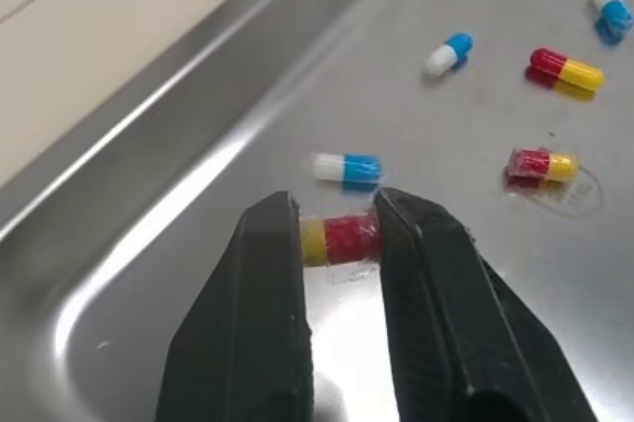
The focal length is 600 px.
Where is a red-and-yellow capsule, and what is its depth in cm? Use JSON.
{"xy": [563, 68], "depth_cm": 18.7}
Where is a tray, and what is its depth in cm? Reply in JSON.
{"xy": [48, 309], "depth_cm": 14.4}
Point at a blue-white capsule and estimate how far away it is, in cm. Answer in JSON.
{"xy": [613, 23], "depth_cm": 19.9}
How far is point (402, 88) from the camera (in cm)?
18.9
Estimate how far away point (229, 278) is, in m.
0.07
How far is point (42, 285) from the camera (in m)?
0.14
